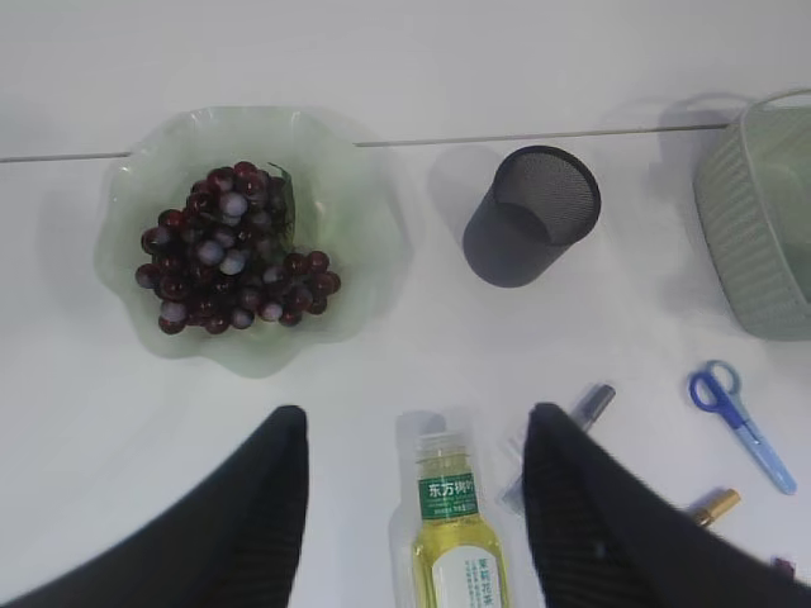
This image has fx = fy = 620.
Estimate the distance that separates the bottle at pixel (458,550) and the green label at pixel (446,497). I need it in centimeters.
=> 3.5 centimeters
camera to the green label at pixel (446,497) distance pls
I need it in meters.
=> 0.435 meters
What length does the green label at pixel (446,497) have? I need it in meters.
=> 0.039 meters
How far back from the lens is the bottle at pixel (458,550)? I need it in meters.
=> 0.416 meters
